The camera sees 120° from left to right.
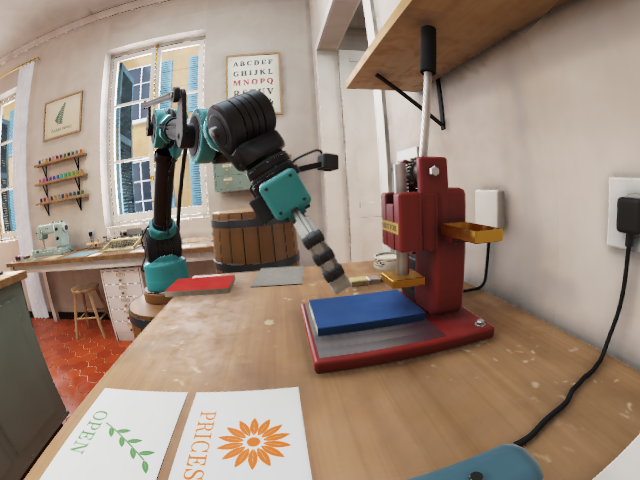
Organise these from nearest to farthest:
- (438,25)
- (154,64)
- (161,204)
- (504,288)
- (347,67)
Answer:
1. (438,25)
2. (504,288)
3. (161,204)
4. (347,67)
5. (154,64)

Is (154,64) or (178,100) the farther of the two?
(154,64)

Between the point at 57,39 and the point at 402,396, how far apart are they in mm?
4212

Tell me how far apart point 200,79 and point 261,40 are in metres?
0.680

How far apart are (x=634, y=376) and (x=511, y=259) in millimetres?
304

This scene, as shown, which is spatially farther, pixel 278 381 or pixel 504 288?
pixel 504 288

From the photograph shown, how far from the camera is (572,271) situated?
0.322 meters

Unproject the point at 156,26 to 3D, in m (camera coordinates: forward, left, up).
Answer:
(2.167, 1.604, 2.095)

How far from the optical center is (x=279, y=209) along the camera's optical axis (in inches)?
14.57

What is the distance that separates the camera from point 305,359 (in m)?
0.350

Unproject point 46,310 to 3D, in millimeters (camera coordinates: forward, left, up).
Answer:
(2360, 3049, -786)

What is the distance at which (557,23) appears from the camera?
256mm

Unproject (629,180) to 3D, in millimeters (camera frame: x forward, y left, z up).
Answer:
(211, -350, 67)

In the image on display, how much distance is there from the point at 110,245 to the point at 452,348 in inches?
100.29

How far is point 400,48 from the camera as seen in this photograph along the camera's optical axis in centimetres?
46.6

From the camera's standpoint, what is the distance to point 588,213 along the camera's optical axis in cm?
28.9

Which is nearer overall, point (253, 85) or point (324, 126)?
point (324, 126)

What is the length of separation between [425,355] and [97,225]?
3.078 metres

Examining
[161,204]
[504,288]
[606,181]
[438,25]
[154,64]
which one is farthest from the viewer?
[154,64]

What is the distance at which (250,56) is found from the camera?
7.748 ft

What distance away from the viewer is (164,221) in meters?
0.908

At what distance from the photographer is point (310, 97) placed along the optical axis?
8.234ft

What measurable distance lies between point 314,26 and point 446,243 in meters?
2.625
